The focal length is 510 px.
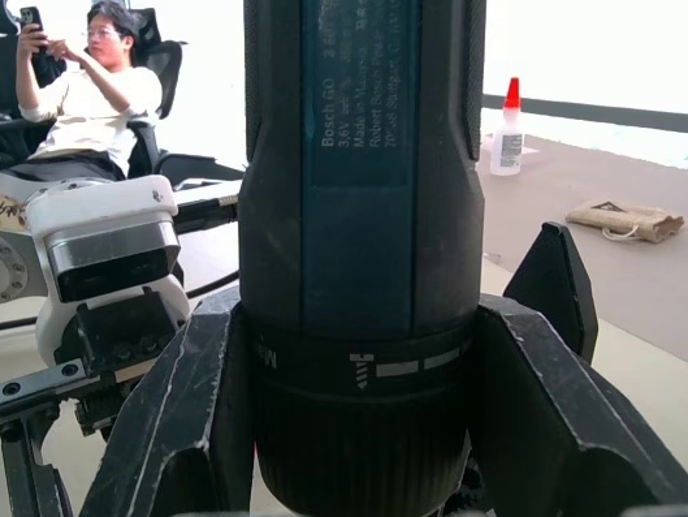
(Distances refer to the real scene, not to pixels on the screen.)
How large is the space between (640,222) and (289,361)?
48.0 centimetres

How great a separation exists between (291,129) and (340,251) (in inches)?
0.69

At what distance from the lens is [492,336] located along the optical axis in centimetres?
7.8

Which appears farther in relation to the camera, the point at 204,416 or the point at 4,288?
the point at 4,288

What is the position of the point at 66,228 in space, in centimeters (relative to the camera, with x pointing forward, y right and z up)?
(15.4, -8.6, 0.9)

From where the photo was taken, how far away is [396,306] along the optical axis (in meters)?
0.071

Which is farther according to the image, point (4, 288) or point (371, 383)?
point (4, 288)

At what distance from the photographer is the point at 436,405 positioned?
78mm

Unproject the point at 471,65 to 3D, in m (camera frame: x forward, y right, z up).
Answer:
(0.069, 0.017, 0.026)

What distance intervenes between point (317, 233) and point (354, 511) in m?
0.045

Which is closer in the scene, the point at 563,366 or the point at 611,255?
the point at 563,366

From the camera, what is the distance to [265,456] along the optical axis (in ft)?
0.286

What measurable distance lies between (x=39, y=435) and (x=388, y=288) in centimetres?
14.6

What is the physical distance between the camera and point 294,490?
0.085 meters

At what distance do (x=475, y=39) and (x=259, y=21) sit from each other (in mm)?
29

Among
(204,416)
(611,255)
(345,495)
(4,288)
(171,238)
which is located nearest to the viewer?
(204,416)

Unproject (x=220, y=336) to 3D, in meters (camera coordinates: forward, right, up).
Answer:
(0.073, -0.018, -0.011)

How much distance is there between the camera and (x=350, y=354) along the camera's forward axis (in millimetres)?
72

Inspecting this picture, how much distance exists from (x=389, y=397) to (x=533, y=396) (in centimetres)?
2.0

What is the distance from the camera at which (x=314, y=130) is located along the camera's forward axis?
67 mm

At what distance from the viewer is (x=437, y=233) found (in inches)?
2.78

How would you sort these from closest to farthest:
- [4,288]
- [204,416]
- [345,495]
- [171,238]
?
[204,416] < [345,495] < [171,238] < [4,288]

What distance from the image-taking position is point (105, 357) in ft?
0.553
